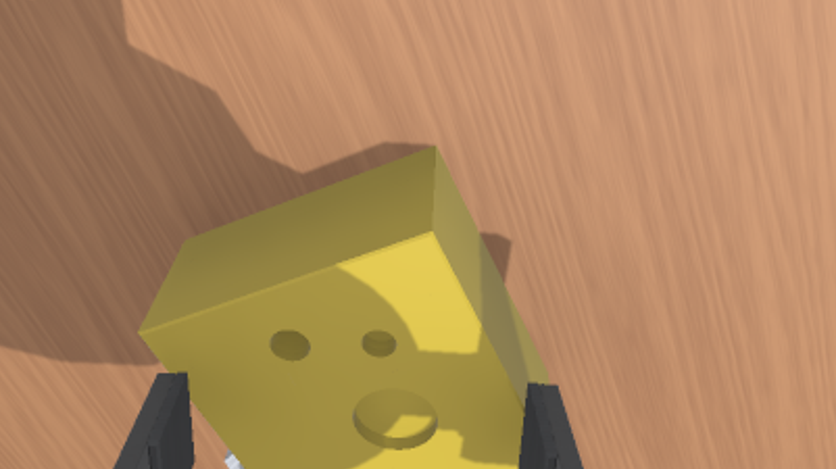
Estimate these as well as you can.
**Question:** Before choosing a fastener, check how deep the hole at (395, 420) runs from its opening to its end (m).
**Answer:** 0.003 m

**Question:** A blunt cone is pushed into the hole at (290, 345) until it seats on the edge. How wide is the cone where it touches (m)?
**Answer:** 0.008 m

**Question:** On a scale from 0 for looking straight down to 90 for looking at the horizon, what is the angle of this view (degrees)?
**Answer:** 34°

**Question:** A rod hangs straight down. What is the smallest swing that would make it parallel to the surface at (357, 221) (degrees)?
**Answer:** 0°

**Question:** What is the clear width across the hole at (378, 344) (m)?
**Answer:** 0.007 m

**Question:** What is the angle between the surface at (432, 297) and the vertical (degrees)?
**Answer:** 90°

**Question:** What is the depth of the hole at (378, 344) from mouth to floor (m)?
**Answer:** 0.005 m

